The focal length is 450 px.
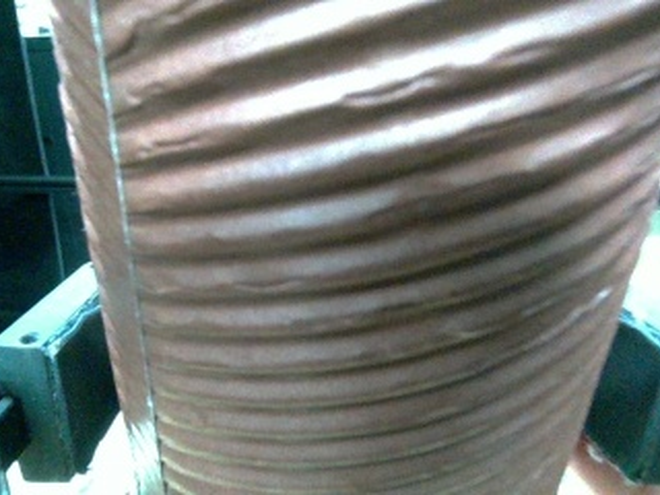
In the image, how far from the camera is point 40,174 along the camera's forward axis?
1142mm

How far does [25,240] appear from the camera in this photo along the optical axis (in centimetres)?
119.7

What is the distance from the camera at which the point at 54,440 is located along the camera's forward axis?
0.064 m

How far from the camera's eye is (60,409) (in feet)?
0.208

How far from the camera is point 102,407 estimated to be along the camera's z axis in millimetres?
73

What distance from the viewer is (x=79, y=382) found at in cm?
6.6

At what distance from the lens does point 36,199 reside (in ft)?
3.787
